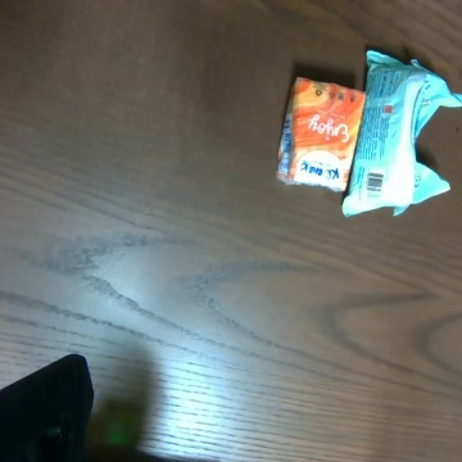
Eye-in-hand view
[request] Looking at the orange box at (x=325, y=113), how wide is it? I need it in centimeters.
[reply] 5.3cm
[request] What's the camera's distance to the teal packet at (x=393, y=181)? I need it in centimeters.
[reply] 31.3cm
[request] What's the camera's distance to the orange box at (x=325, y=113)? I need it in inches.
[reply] 11.7in
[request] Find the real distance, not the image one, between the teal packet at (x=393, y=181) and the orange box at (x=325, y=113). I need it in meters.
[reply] 0.072m
